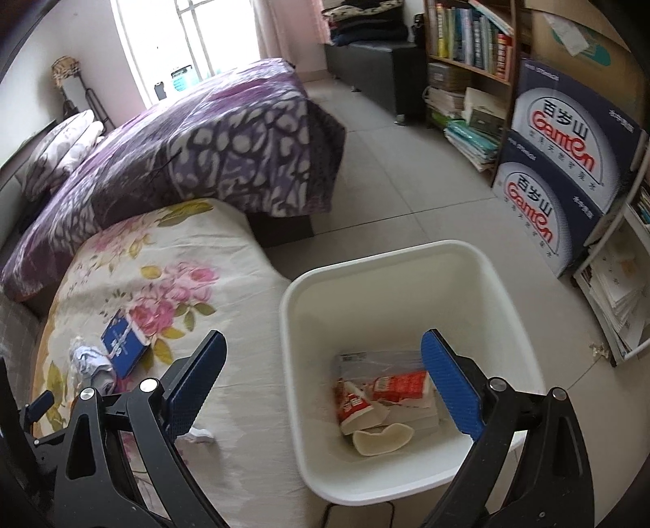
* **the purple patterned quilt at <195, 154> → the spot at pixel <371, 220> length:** 46.4cm
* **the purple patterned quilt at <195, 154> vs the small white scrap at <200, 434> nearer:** the small white scrap
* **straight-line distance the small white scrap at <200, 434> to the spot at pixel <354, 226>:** 58.4cm
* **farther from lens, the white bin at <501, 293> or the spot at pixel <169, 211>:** the spot at pixel <169, 211>
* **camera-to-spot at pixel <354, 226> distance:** 65.6cm
